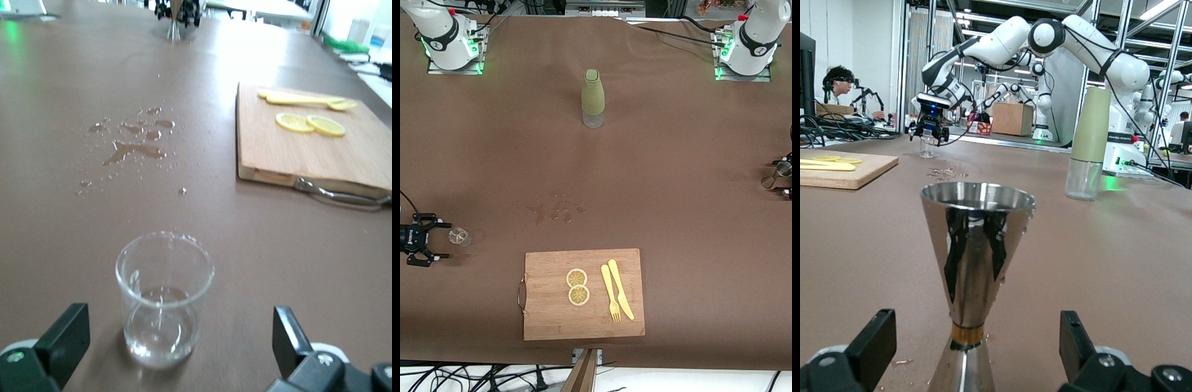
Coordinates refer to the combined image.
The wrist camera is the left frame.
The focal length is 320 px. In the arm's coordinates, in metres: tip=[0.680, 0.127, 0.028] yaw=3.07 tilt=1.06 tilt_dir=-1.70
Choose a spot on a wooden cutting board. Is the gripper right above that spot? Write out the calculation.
Wooden cutting board: pixel (350, 163)
Spot straight below the gripper: (179, 347)
Gap right in the image ~ 0.188 m
Gap up in the image ~ 0.226 m
Image right, in the arm's axes = (cos(yaw), sin(yaw)) = (cos(3.07), sin(3.07)) = (-0.997, 0.072)
Image up, in the arm's axes = (-sin(yaw), cos(yaw)) = (-0.072, -0.997)
Move = gap right * image right + gap up * image up = 0.188 * (-0.997, 0.072) + 0.226 * (-0.072, -0.997) = (-0.204, -0.212) m
Target = tip + move = (0.680, 0.127) + (-0.204, -0.212) = (0.476, -0.085) m
Distance to move = sqrt((-0.204)**2 + (-0.212)**2) = 0.294 m
Lined up (within 0.02 m)? 0.294 >= 0.02, so no
